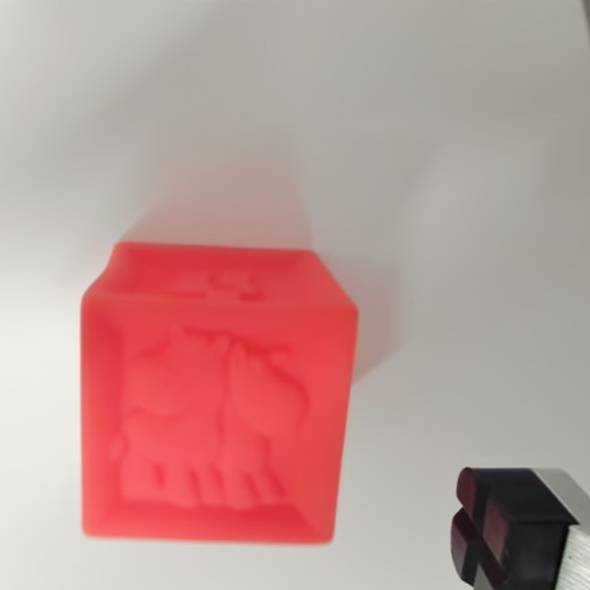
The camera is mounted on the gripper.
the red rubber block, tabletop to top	5.4 centimeters.
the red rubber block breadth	5.3 centimeters.
